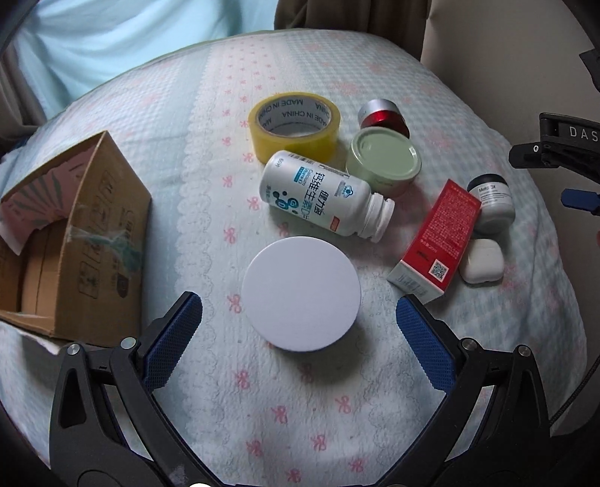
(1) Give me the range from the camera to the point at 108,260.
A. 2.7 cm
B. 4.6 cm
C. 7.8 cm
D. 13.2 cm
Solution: D.
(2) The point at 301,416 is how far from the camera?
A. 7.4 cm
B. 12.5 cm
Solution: B.
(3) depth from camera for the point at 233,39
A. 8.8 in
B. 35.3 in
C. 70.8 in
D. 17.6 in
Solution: D.
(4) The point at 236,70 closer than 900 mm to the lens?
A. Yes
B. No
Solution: A.
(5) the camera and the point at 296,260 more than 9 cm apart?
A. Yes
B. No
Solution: A.
